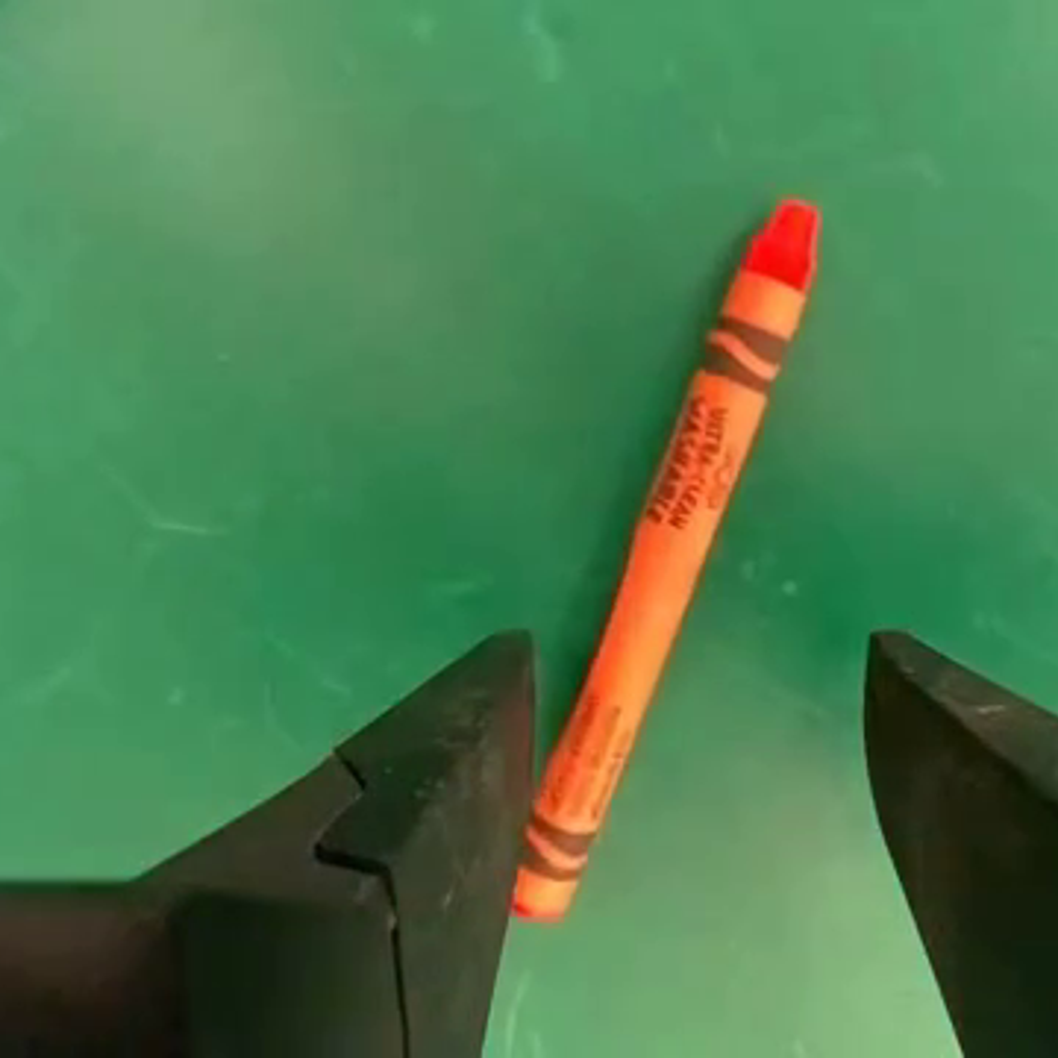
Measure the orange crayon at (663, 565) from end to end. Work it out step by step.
True size ≈ 8.8 cm
Endpoints: (531, 920), (800, 201)
Apparent size = √((800 - 531)² + (920 - 201)²) = 768 px
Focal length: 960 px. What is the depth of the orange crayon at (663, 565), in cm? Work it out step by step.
Distance from the camera = focal length × true size / apparent size = 960 × 8.8 / 768 = 11.0 cm
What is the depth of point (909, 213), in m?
0.11
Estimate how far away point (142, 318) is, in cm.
11.2
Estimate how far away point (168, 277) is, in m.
0.11
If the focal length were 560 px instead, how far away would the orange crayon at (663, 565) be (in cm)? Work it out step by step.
Distance from the camera = focal length × true size / apparent size = 560 × 8.8 / 768 = 6.4 cm
